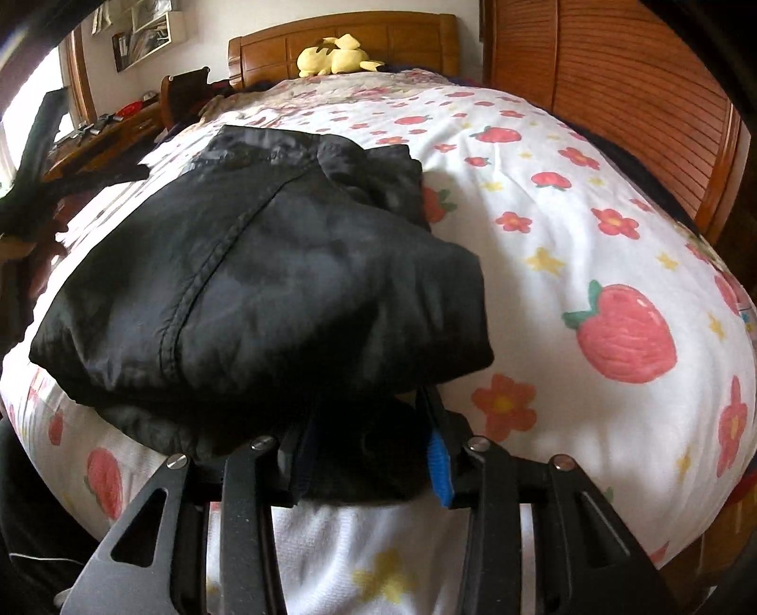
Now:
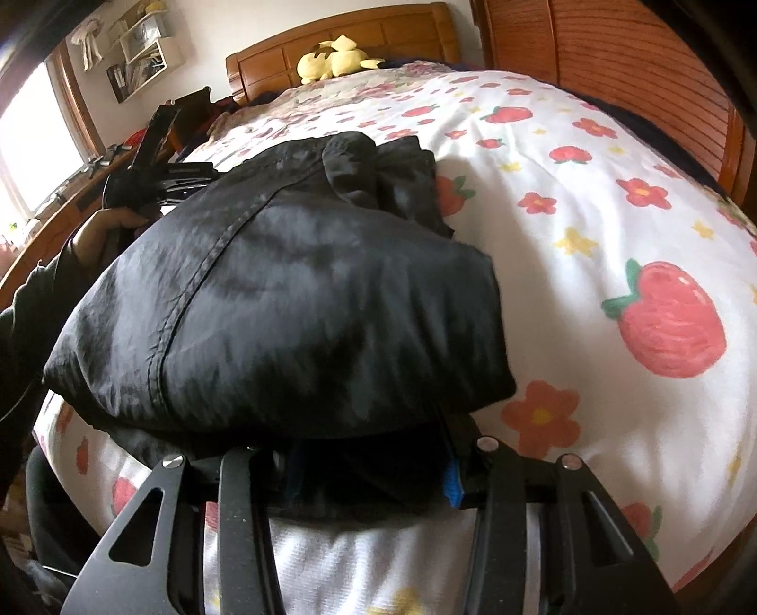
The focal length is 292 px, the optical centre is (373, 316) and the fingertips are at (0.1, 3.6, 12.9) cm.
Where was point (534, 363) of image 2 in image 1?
[499, 359]
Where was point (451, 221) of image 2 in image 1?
[434, 228]
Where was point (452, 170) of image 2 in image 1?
[437, 182]
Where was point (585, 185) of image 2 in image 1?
[561, 210]
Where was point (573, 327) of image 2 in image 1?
[534, 332]
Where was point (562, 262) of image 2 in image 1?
[530, 277]
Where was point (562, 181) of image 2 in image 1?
[540, 205]
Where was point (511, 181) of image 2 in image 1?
[491, 200]
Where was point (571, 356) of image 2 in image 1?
[531, 356]
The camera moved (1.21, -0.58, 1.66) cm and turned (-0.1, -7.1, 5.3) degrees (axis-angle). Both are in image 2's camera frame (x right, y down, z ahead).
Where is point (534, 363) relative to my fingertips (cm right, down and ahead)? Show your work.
Same point in image 1: (499, 359)
Lens distortion: too large to triangulate
Estimated depth ≈ 11.6 cm
Right of the camera ≈ 7.2 cm
Down from the camera ≈ 2.1 cm
From the fingertips = (right, down, depth) - fingertips = (7.2, 2.1, 11.6) - (0.1, 3.6, 12.9) = (7.1, -1.5, -1.3) cm
Is that point where the fingertips would close? no
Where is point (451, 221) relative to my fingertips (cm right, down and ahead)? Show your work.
Same point in image 1: (434, 228)
Lens distortion: too large to triangulate
Estimated depth ≈ 21.4 cm
Right of the camera ≈ 6.0 cm
Down from the camera ≈ -7.4 cm
From the fingertips = (right, down, depth) - fingertips = (6.0, -7.4, 21.4) - (0.1, 3.6, 12.9) = (5.9, -11.0, 8.5) cm
Is that point where the fingertips would close? no
